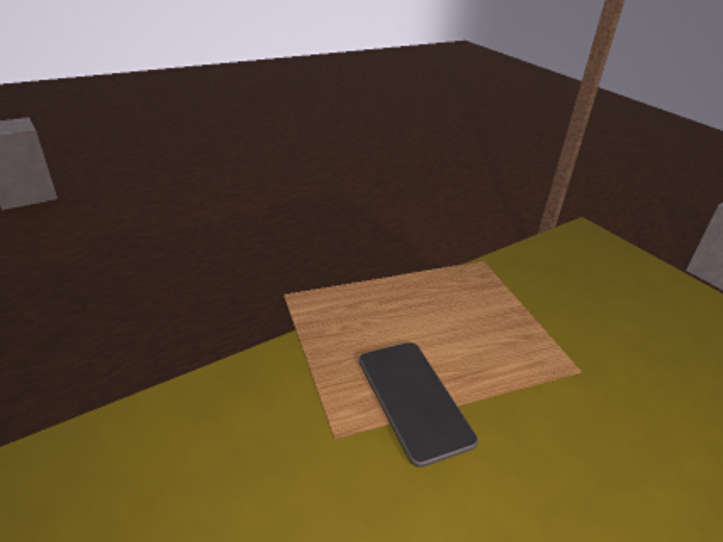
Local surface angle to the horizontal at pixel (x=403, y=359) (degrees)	0 degrees
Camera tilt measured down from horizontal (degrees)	36 degrees
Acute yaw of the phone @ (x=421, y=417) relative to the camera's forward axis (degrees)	23 degrees
